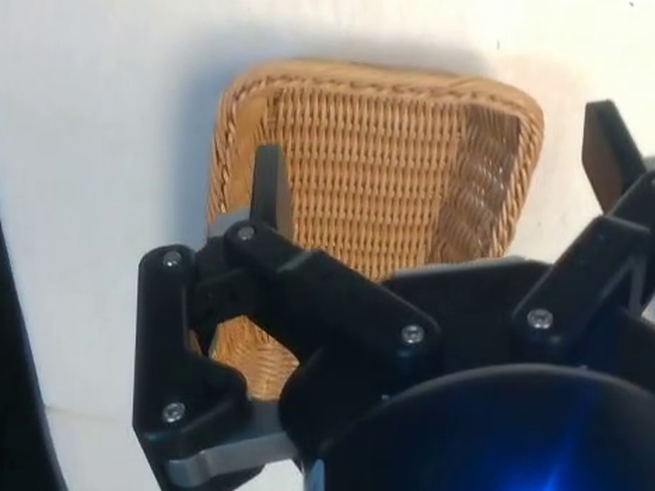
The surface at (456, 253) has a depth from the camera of 60 cm.
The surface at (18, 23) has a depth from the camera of 51 cm.
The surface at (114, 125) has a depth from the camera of 56 cm.
